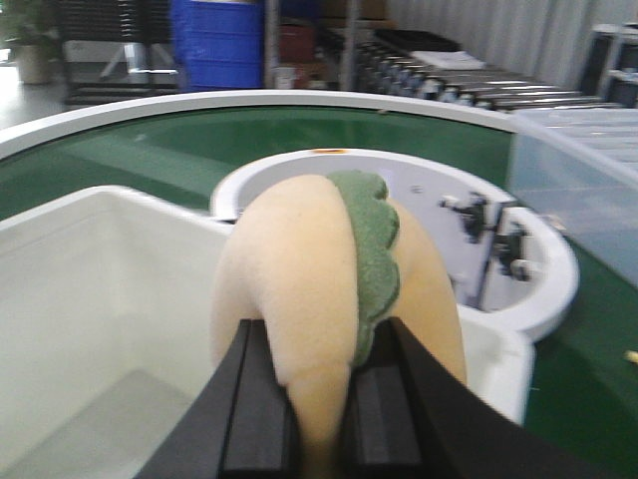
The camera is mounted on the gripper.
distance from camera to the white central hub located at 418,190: 111.3 cm
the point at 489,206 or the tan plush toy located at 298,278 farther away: the point at 489,206
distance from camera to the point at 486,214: 97.6 cm
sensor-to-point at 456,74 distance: 236.4 cm
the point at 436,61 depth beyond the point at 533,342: 190.3 cm
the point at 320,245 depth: 11.0 cm
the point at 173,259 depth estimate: 45.0 cm
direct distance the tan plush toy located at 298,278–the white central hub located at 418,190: 103.7 cm
